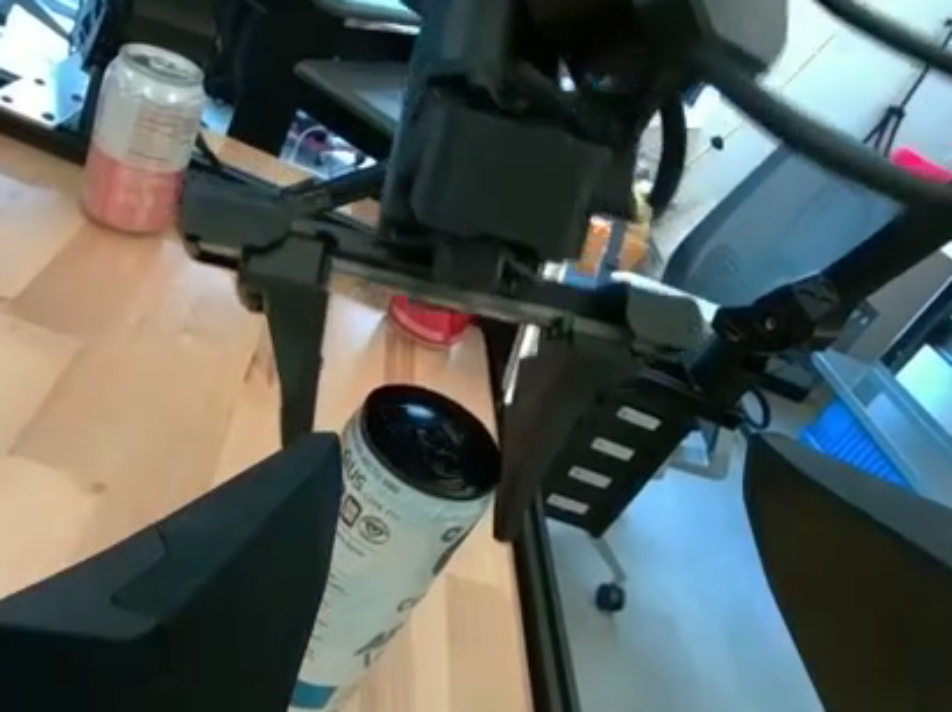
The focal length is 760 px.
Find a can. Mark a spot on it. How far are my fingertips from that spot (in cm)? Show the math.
Where the fingertips would meet: at (539, 463), depth ≈ 11.0 cm
Can: at (150, 105), depth ≈ 49.9 cm
Forward = object depth - fingertip depth = 49.9 - 11.0 = 38.9 cm
Right of the fingertips ≈ -22.3 cm
Down from the fingertips ≈ -16.9 cm
Straight-line distance = sqrt(forward^2 + right^2 + down^2) = sqrt(38.9^2 + (-22.3)^2 + (-16.9)^2) = 47.9 cm
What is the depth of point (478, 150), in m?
0.20
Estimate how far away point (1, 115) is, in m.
0.57
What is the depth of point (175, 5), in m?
0.53
